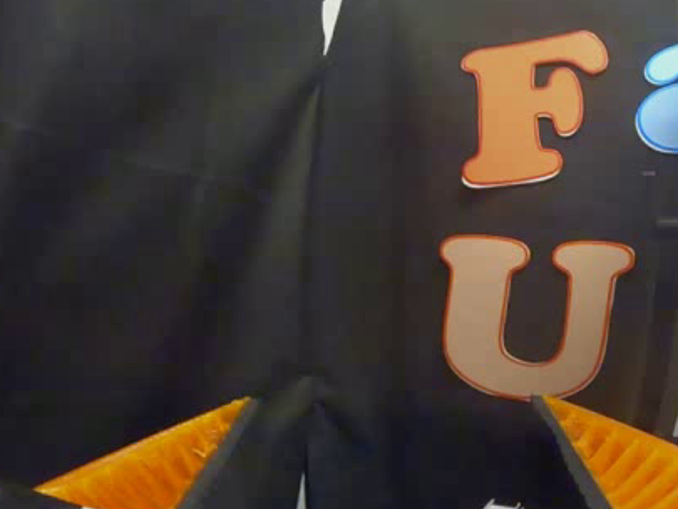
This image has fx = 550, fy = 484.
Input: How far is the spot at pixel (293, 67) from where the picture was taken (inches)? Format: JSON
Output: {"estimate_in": 36.1}
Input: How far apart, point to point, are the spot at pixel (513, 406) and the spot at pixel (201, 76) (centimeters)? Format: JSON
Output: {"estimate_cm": 76.1}
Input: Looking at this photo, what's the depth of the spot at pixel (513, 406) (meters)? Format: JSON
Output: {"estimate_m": 0.842}
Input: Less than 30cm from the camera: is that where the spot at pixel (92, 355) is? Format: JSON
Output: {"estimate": false}
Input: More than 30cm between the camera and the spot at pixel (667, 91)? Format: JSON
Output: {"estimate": true}
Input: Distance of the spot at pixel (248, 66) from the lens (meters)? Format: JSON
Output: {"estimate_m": 0.784}
